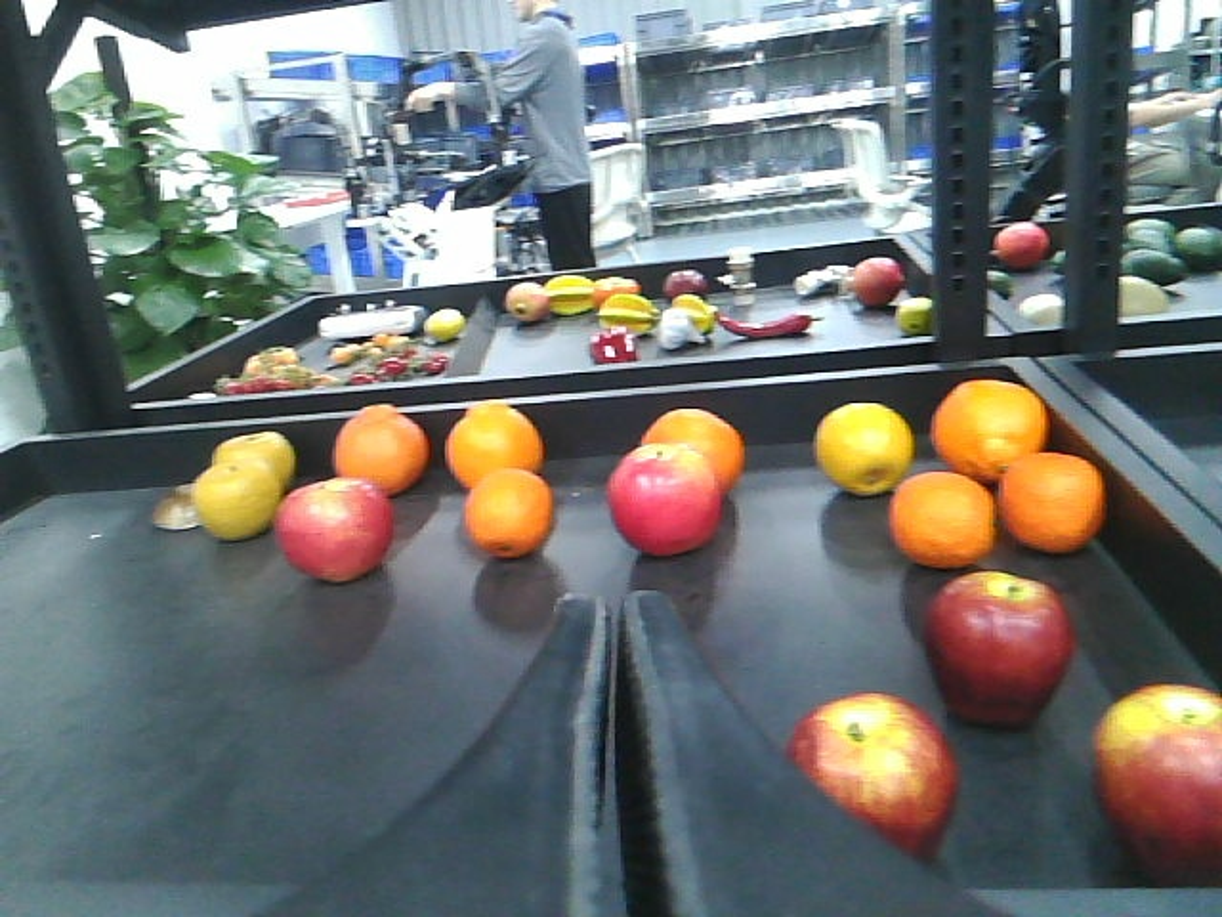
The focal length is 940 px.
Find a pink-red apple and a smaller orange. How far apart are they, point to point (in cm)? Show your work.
Pink-red apple: pixel (337, 520), depth ~ 78.7 cm
Smaller orange: pixel (510, 505), depth ~ 79.6 cm
Difference in the image plane ~ 14.3 cm
Depth difference = 79.6 - 78.7 = 0.9 cm
Total distance = sqrt(difference in the image plane**2 + depth difference**2) = sqrt(14.3**2 + 0.9**2) = 14.3 cm
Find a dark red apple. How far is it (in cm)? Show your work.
Position in the image: (999, 631)
Edge pixels: (999, 572), (999, 725)
Span in the image = 725 - 572 = 153 px
Real span ~ 8.3 cm
Distance from the camera = focal length * real span / span in the image = 940 * 8.3 / 153 = 51.0 cm
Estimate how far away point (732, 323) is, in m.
1.432
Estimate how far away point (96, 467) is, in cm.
112.7
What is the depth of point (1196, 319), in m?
1.004
